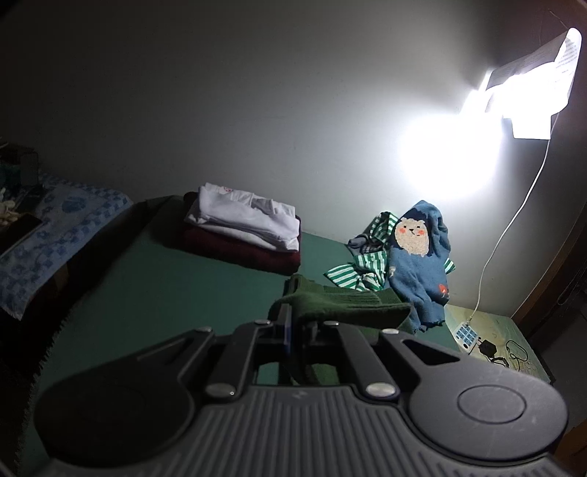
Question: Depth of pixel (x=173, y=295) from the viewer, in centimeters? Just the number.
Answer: 41.8

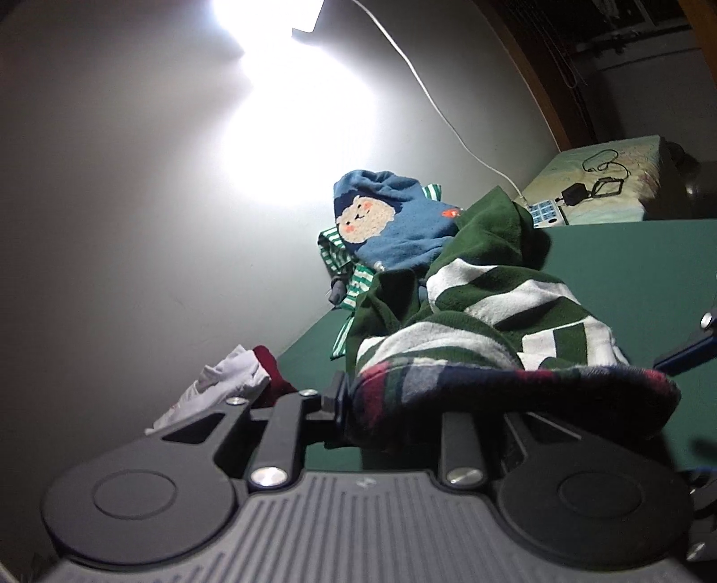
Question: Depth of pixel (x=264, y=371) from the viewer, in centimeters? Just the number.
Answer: 46.9

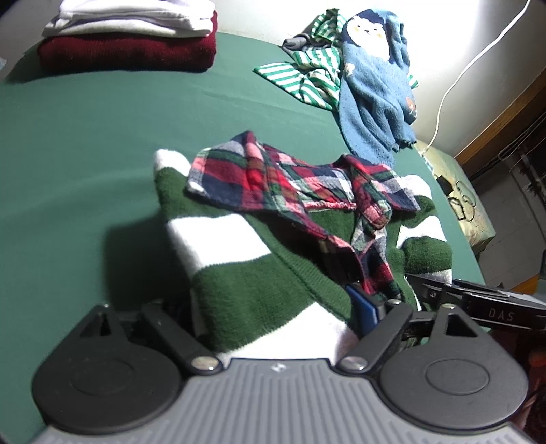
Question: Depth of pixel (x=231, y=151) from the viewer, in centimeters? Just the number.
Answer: 15.8

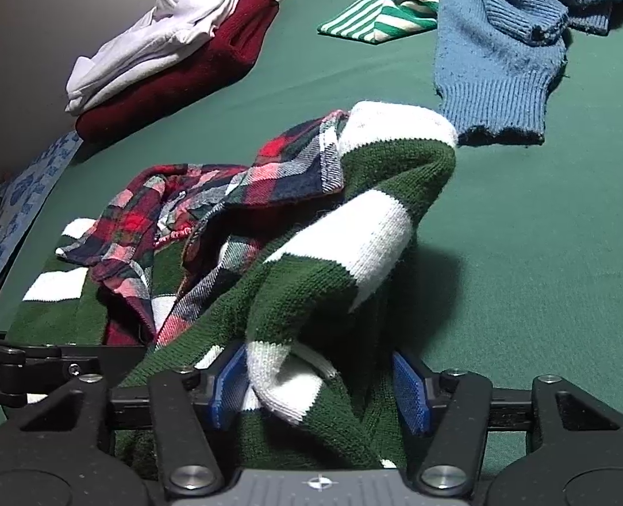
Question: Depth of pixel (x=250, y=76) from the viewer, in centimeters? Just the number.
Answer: 41.0

